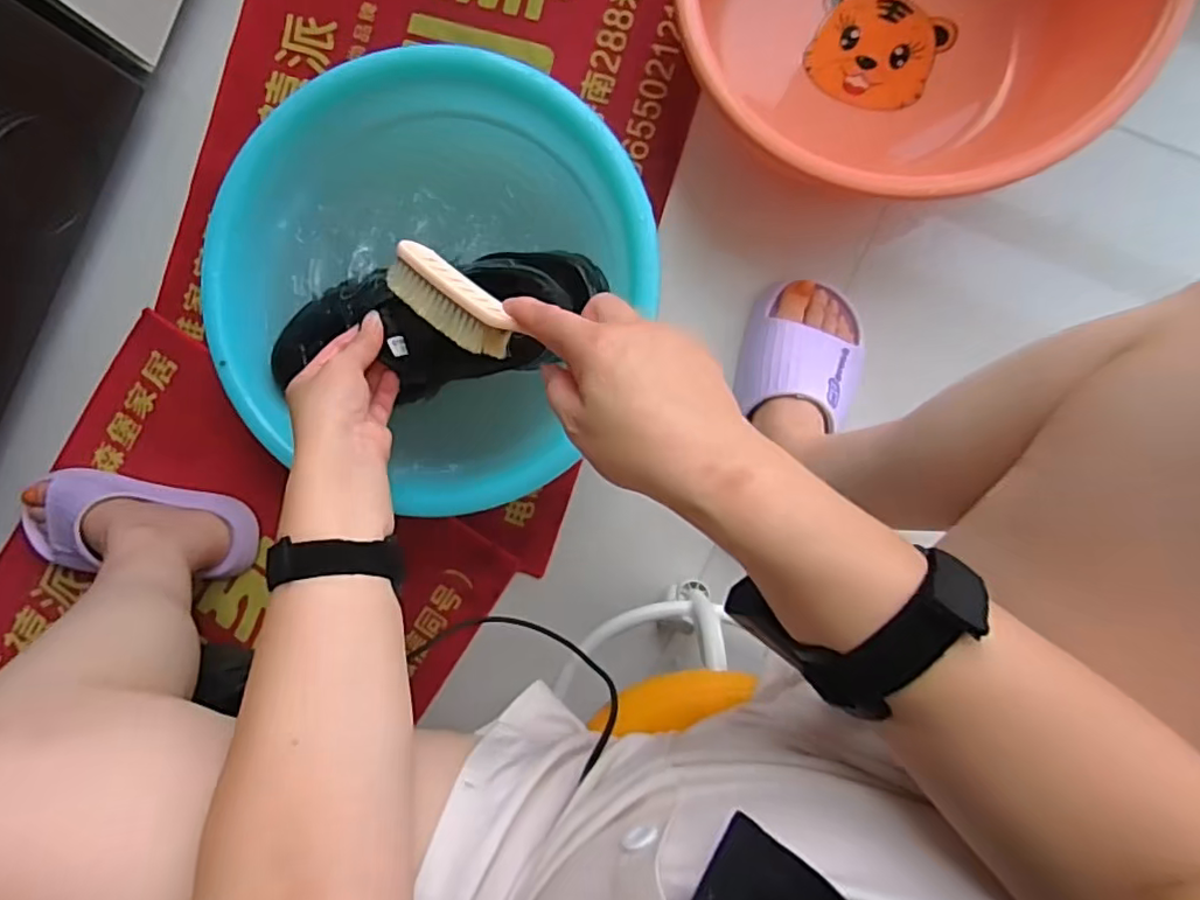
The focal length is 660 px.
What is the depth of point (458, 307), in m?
0.40
